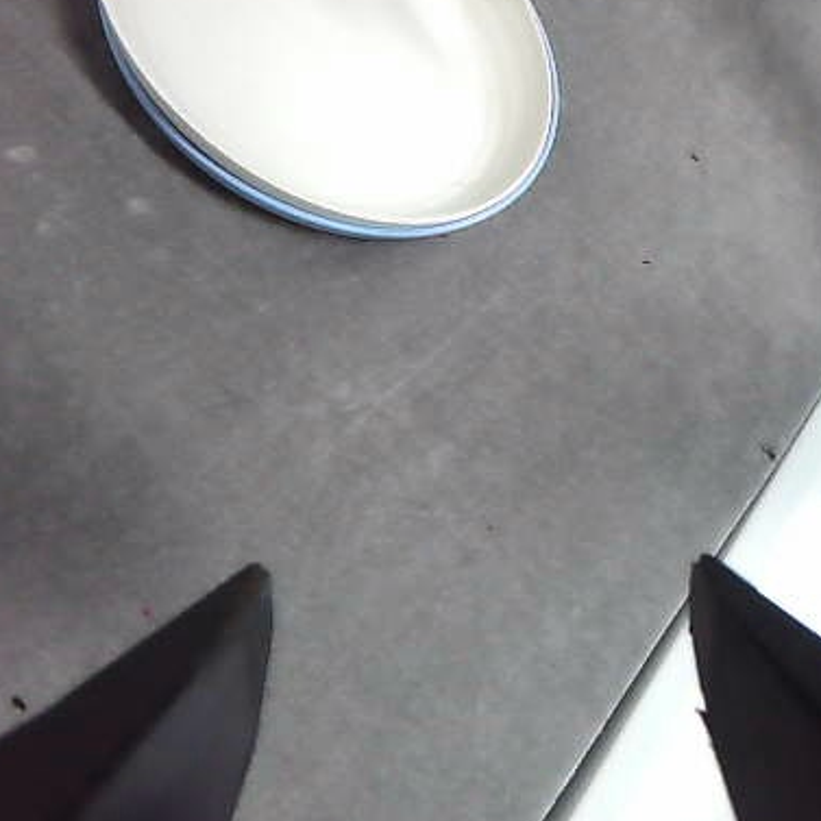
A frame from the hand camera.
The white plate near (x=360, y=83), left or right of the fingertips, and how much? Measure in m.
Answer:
For the white plate near (x=360, y=83): 0.056 meters to the left.
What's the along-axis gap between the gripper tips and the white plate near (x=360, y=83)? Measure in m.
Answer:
Approx. 0.347 meters.
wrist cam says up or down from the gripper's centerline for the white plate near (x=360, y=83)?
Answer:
Up, in the camera frame.
